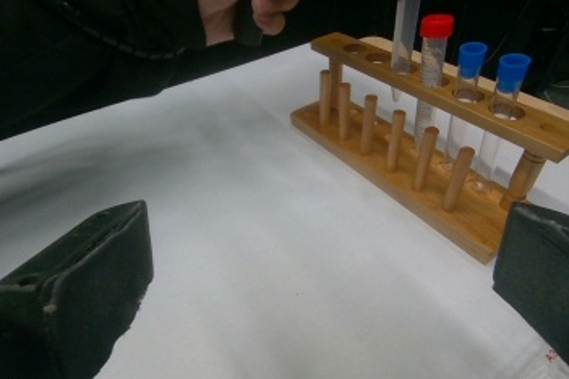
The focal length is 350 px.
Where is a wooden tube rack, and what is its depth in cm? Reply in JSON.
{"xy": [464, 212], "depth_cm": 26.8}
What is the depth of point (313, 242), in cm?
27.6
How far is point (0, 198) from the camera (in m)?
0.337
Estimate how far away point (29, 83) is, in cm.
24.6
